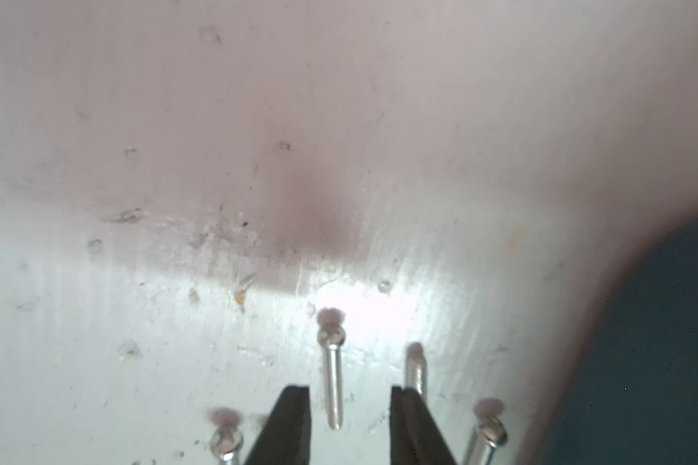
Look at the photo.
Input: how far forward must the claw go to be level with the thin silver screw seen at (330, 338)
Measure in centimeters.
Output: That'd be 2.7 cm.
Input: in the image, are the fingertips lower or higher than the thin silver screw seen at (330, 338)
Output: The fingertips are lower in the image.
